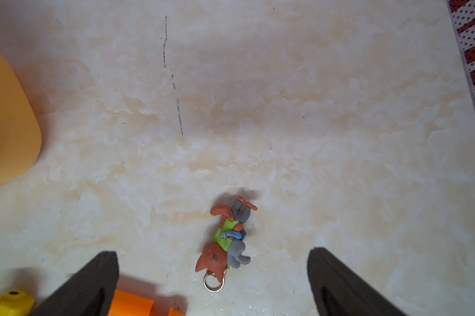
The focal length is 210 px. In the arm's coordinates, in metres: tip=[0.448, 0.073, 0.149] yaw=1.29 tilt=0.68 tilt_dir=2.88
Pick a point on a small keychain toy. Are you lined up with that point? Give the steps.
Small keychain toy: at (221, 255)
Going straight down, the gripper lands at: (212, 227)
Offset right in the image ≈ 0.010 m
Offset up in the image ≈ -0.022 m
Image right, in the arm's axes = (cos(yaw), sin(yaw)) = (cos(1.29), sin(1.29)) = (0.277, 0.961)
Image up, in the arm's axes = (-sin(yaw), cos(yaw)) = (-0.961, 0.277)
Move = offset right × image right + offset up × image up = 0.010 × (0.277, 0.961) + (-0.022) × (-0.961, 0.277) = (0.024, 0.004) m
Target = tip + move = (0.448, 0.073) + (0.024, 0.004) = (0.472, 0.077) m
Length of the move = √(0.024² + 0.004²) = 0.024 m
Lined up (within 0.02 m)? 0.024 ≥ 0.02, so no
